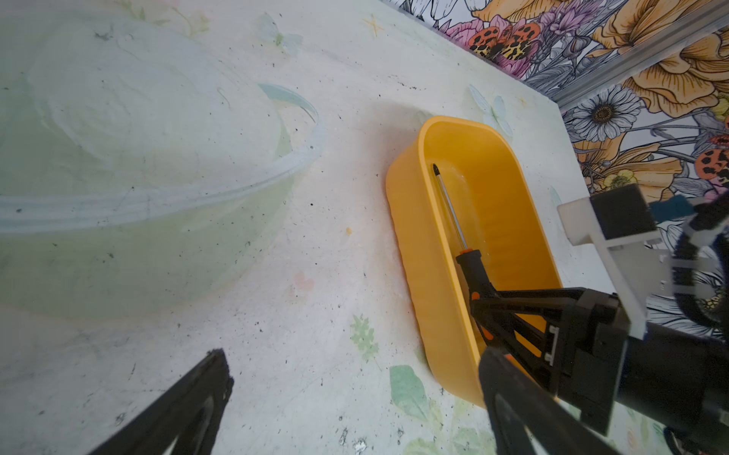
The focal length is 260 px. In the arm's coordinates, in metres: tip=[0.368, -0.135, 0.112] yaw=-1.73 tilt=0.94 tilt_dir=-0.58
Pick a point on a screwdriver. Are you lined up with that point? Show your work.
Screwdriver: at (454, 212)
Where the gripper would land if lowered straight down: (280, 347)
Error right in the image ≈ 0.197 m
Error up in the image ≈ 0.133 m
Image right, in the arm's axes = (cos(yaw), sin(yaw)) = (cos(-1.73), sin(-1.73)) = (-0.159, -0.987)
Image up, in the arm's axes = (-sin(yaw), cos(yaw)) = (0.987, -0.159)
Move = error right × image right + error up × image up = 0.197 × (-0.159, -0.987) + 0.133 × (0.987, -0.159) = (0.100, -0.216) m
New position = tip + move = (0.368, -0.135) + (0.100, -0.216) = (0.468, -0.351) m
Distance to move = √(0.100² + (-0.216)²) = 0.238 m
Lined up (within 0.02 m)? 0.238 ≥ 0.02, so no
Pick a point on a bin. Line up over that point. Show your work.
Bin: at (410, 220)
Where the gripper would land if lowered straight down: (280, 347)
Error right in the image ≈ 0.101 m
Error up in the image ≈ 0.097 m
Image right, in the arm's axes = (cos(yaw), sin(yaw)) = (cos(-1.73), sin(-1.73)) = (-0.159, -0.987)
Image up, in the arm's axes = (-sin(yaw), cos(yaw)) = (0.987, -0.159)
Move = error right × image right + error up × image up = 0.101 × (-0.159, -0.987) + 0.097 × (0.987, -0.159) = (0.080, -0.115) m
New position = tip + move = (0.368, -0.135) + (0.080, -0.115) = (0.448, -0.250) m
Distance to move = √(0.080² + (-0.115)²) = 0.140 m
Lined up to begin with (within 0.02 m)? 0.140 ≥ 0.02, so no
